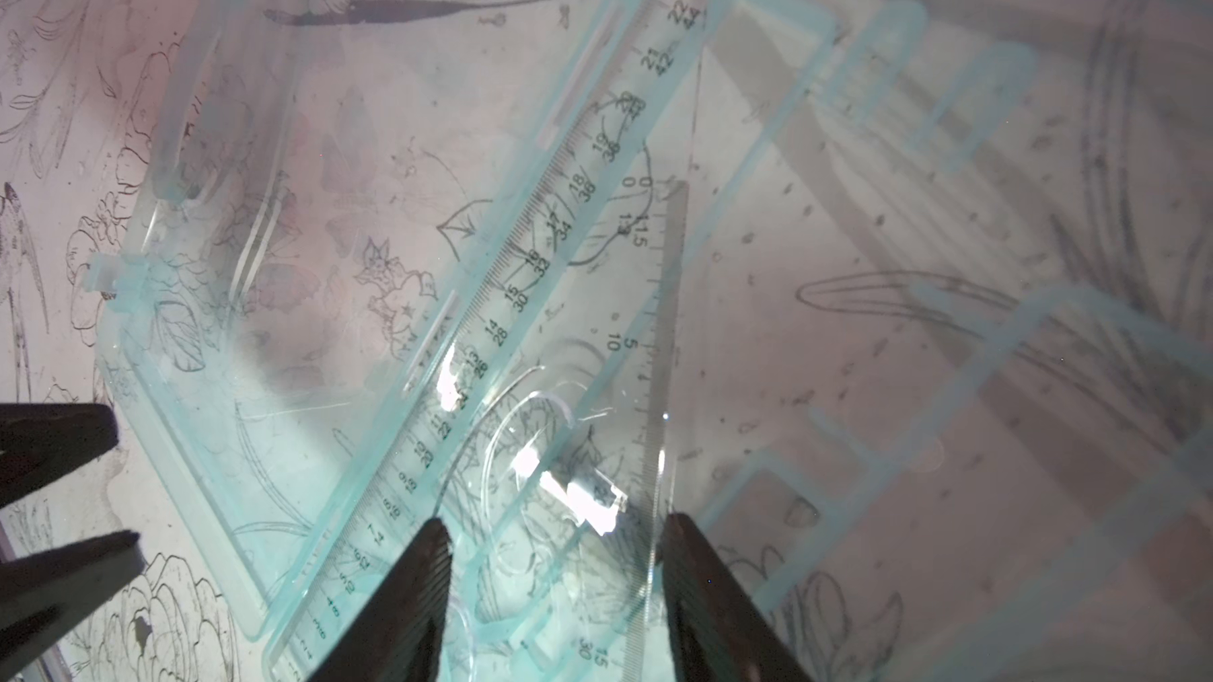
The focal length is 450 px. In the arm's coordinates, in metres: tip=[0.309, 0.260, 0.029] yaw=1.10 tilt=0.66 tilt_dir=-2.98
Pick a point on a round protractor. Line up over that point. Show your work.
Round protractor: pixel (514, 450)
Spot straight below the gripper: (593, 507)
Error right in the image ≈ -0.023 m
Error up in the image ≈ 0.010 m
Image right, in the arm's axes = (cos(yaw), sin(yaw)) = (cos(1.10), sin(1.10)) = (0.454, 0.891)
Image up, in the arm's axes = (-sin(yaw), cos(yaw)) = (-0.891, 0.454)
Move = error right × image right + error up × image up = -0.023 × (0.454, 0.891) + 0.010 × (-0.891, 0.454) = (-0.019, -0.016) m
Target = tip + move = (0.309, 0.260) + (-0.019, -0.016) = (0.290, 0.244) m
Distance to move = √((-0.019)² + (-0.016)²) = 0.025 m
Already lined up (within 0.02 m)? 0.025 ≥ 0.02, so no
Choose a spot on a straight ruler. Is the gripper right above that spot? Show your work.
Straight ruler: pixel (550, 219)
Spot straight below the gripper: (593, 507)
Error right in the image ≈ -0.011 m
Error up in the image ≈ 0.068 m
Image right, in the arm's axes = (cos(yaw), sin(yaw)) = (cos(1.10), sin(1.10)) = (0.454, 0.891)
Image up, in the arm's axes = (-sin(yaw), cos(yaw)) = (-0.891, 0.454)
Move = error right × image right + error up × image up = -0.011 × (0.454, 0.891) + 0.068 × (-0.891, 0.454) = (-0.066, 0.021) m
Target = tip + move = (0.309, 0.260) + (-0.066, 0.021) = (0.243, 0.281) m
Distance to move = √((-0.066)² + 0.021²) = 0.069 m
Lined up (within 0.02 m)? 0.069 ≥ 0.02, so no
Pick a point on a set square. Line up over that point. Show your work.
Set square: pixel (665, 310)
Spot straight below the gripper: (593, 507)
Error right in the image ≈ 0.018 m
Error up in the image ≈ 0.046 m
Image right, in the arm's axes = (cos(yaw), sin(yaw)) = (cos(1.10), sin(1.10)) = (0.454, 0.891)
Image up, in the arm's axes = (-sin(yaw), cos(yaw)) = (-0.891, 0.454)
Move = error right × image right + error up × image up = 0.018 × (0.454, 0.891) + 0.046 × (-0.891, 0.454) = (-0.033, 0.037) m
Target = tip + move = (0.309, 0.260) + (-0.033, 0.037) = (0.276, 0.297) m
Distance to move = √((-0.033)² + 0.037²) = 0.050 m
Already lined up (within 0.02 m)? 0.050 ≥ 0.02, so no
